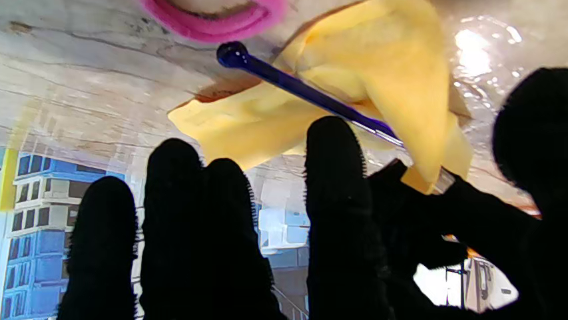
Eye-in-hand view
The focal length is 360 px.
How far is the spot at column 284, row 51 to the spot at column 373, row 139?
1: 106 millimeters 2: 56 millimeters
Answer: 1
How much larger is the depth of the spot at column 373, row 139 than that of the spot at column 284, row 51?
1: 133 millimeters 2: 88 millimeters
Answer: 2
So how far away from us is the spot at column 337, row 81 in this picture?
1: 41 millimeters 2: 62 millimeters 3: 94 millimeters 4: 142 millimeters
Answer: 4
